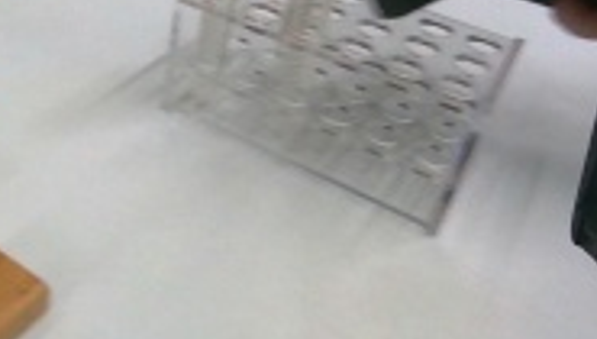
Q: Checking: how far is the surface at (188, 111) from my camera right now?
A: Around 14.8 inches
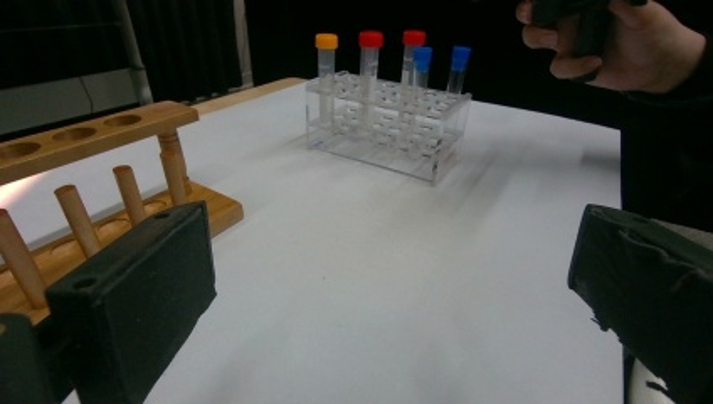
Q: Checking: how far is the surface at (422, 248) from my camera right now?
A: Around 10.8 inches
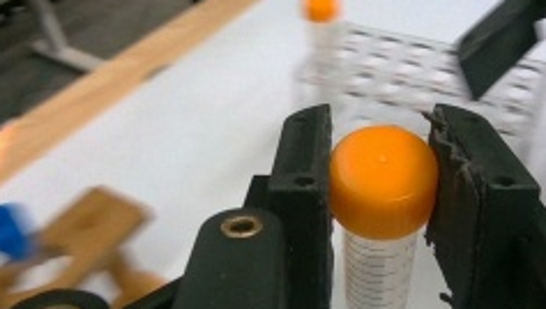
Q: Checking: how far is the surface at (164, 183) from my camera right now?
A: Around 14.8 inches
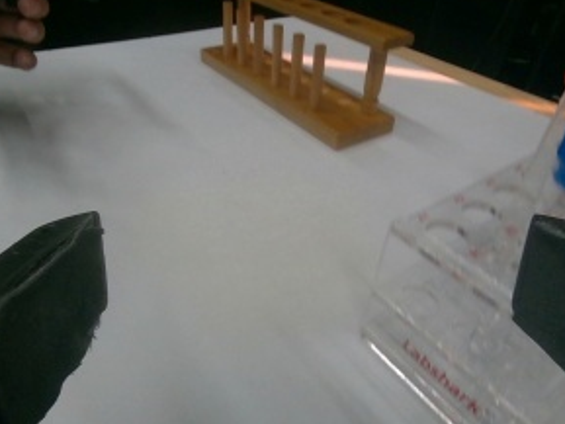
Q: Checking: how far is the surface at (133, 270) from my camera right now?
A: Around 9.2 inches
